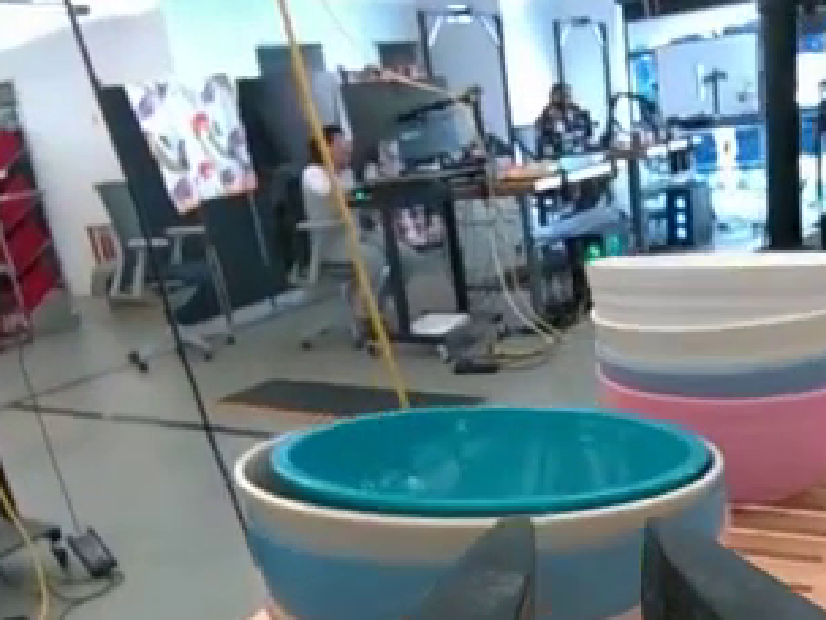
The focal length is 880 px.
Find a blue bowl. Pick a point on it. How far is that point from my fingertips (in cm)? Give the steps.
Where the fingertips would meet: at (596, 570), depth ≈ 11.0 cm
Blue bowl: at (433, 460), depth ≈ 37.1 cm
Forward = object depth - fingertip depth = 37.1 - 11.0 = 26.1 cm
Right of the fingertips ≈ -4.5 cm
Down from the fingertips ≈ 0.0 cm
Straight-line distance = √(forward² + right² + down²) = √(26.1² + (-4.5)² + 0.0²) = 26.5 cm
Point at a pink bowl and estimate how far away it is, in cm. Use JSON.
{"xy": [789, 436], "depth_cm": 41.7}
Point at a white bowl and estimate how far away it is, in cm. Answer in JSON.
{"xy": [745, 343], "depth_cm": 39.7}
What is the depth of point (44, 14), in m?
5.53
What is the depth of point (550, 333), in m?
4.63
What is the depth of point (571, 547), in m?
0.24
